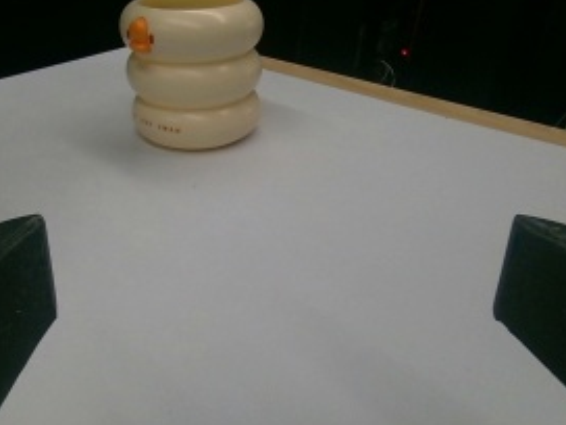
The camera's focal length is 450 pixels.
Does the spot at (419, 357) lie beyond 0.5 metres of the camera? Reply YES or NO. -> NO
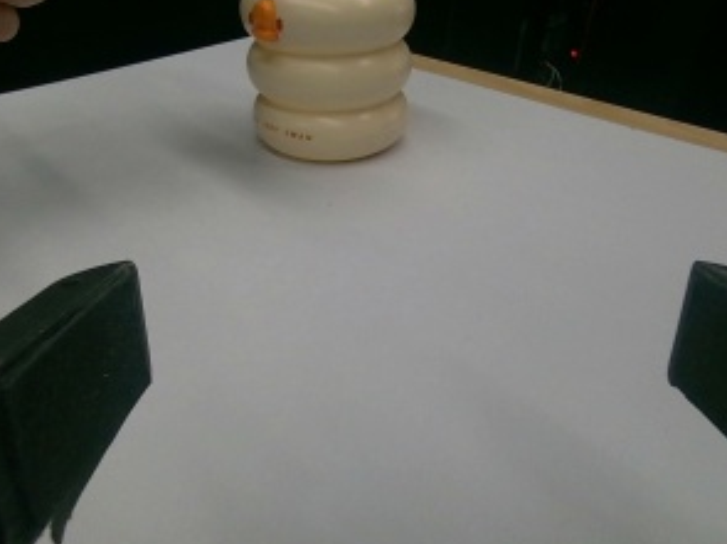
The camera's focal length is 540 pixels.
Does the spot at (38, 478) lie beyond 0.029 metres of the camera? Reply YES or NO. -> YES
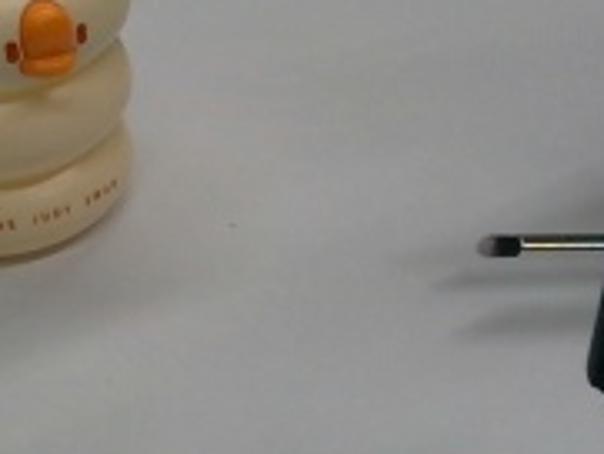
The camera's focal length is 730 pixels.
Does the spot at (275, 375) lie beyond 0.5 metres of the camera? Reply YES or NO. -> NO
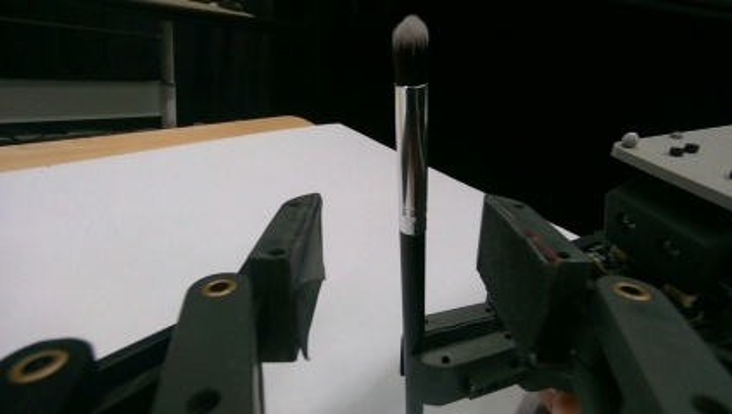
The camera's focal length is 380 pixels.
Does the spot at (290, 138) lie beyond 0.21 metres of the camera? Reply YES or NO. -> YES
